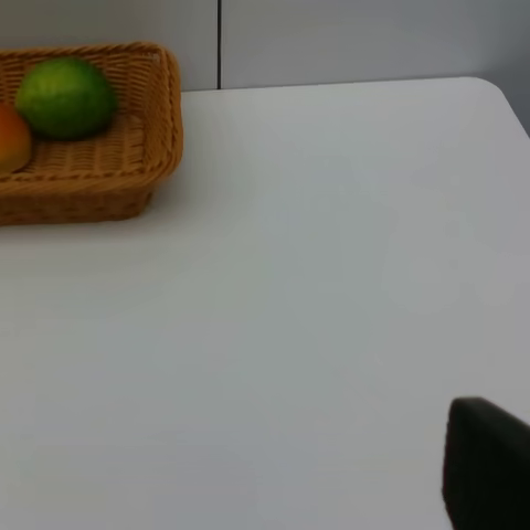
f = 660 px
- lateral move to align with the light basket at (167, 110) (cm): left 0.9
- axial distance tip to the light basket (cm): 44.6
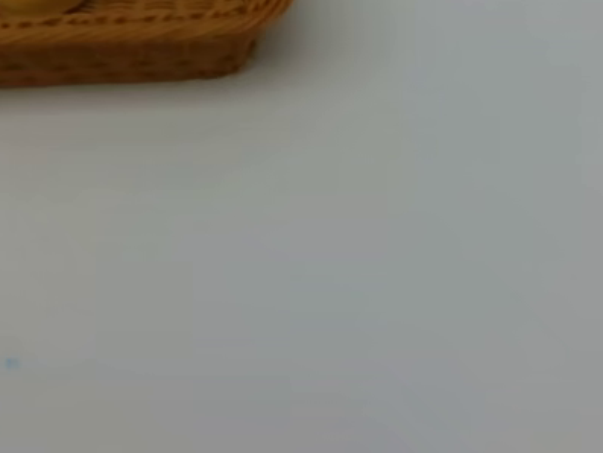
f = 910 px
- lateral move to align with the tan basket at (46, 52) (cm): left 13.6
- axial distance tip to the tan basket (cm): 38.7
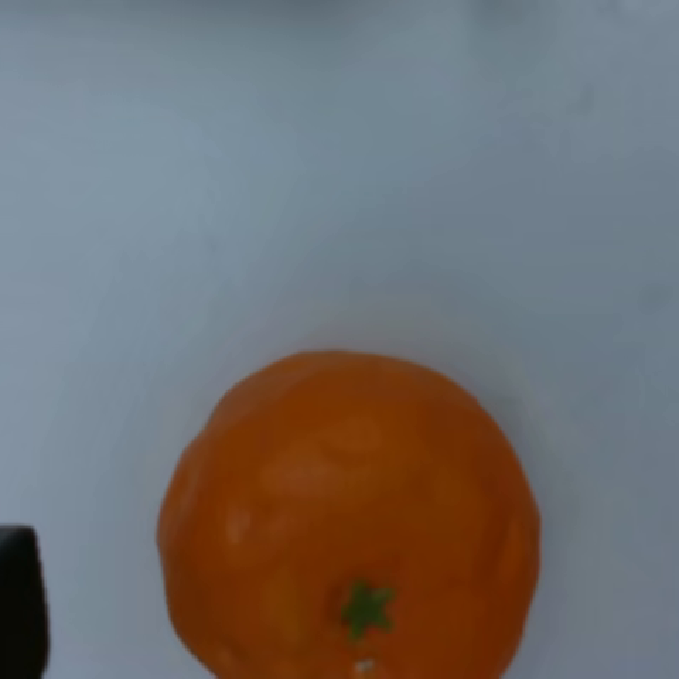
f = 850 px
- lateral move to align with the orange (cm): left 0.3
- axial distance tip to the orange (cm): 1.6
